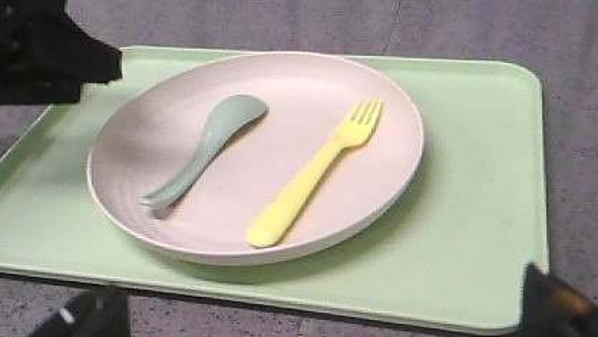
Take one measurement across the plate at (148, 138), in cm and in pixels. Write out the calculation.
True size ≈ 21.8 cm
Edges: (88, 168), (422, 148)
Size in the image = √((422 - 88)² + (168 - 148)²) = 335 px
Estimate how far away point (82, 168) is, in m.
0.52
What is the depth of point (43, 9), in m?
0.41
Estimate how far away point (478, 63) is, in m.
0.56
